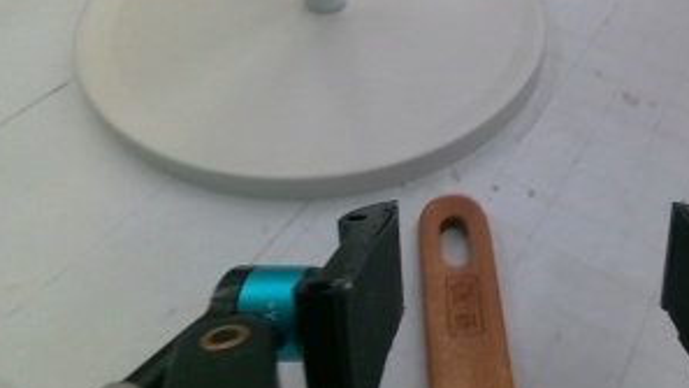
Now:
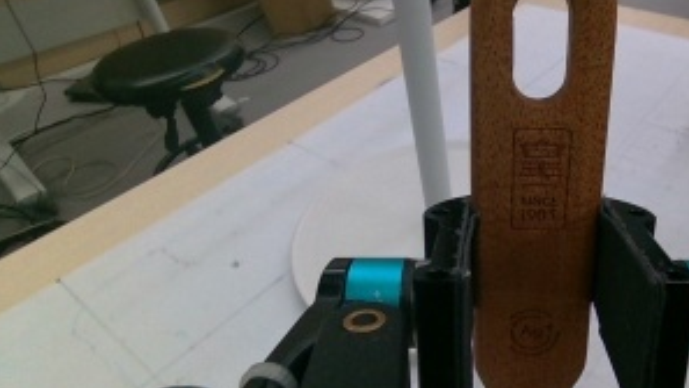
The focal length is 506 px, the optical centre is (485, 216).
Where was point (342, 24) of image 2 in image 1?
out of view
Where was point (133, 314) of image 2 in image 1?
out of view
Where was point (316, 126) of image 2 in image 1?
out of view
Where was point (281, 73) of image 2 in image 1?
out of view
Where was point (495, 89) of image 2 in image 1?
moved
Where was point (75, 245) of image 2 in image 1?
out of view
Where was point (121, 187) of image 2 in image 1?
out of view
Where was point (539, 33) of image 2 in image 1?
out of view
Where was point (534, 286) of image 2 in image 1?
moved
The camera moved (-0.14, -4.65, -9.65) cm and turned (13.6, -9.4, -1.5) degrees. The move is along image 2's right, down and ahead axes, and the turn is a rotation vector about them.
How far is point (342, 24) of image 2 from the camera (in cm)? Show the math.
Same point in image 1: out of view, so can't triangulate
Depth by eye ≈ 228.3 cm
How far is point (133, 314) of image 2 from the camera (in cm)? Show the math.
Same point in image 1: out of view, so can't triangulate
Depth by eye ≈ 32.1 cm
